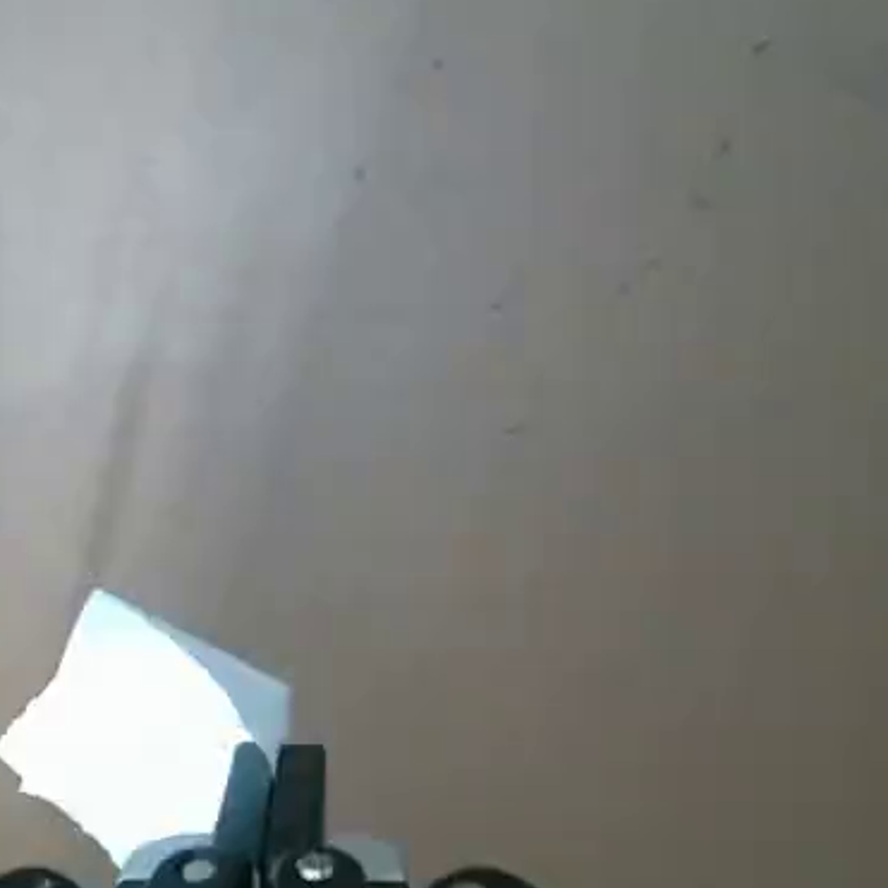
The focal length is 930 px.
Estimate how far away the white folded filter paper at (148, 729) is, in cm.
17.4
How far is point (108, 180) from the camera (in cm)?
46.9
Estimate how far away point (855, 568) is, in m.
0.36
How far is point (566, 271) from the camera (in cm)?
37.9
